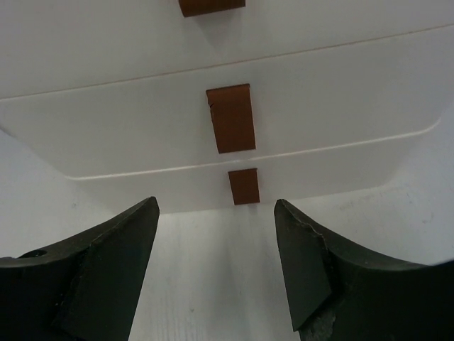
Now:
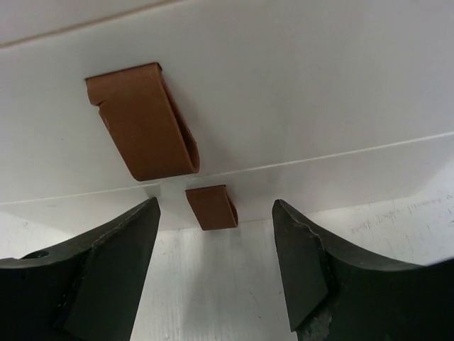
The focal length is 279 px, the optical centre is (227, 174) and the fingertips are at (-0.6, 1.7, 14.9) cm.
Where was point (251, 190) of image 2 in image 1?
[269, 175]
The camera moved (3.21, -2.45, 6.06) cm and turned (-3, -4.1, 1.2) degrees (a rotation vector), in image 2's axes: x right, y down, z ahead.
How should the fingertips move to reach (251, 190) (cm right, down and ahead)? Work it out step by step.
Same point in image 1: (269, 175)
Lens distortion: small
With the camera's turn undone = (269, 175) rotated by (3, 4.1, -1.2) degrees = (290, 159)
Shift in x = 290 - 251 = 39 px
Pixels from centre = 290 - 227 = 63 px
Depth = (focal length × move right - pixels from centre × move ahead) / shift = (279 × 3.21 - 63 × 6.06) / 39 = (895.59 - 381.78) / 39 = 513.81 / 39 = 13.2 cm
Right of the camera = (x - centre x) × depth / focal length = (251 - 227) × 13.2 / 279 = 1.1 cm
Down from the camera = (y - centre y) × depth / focal length = (190 - 174) × 13.2 / 279 = 0.8 cm
Offset = (right, down, depth) - fingertips = (1.1, 0.8, 13.2) - (-0.6, 1.7, 14.9) = (1.7, -0.9, -1.7) cm
Between the fingers? no
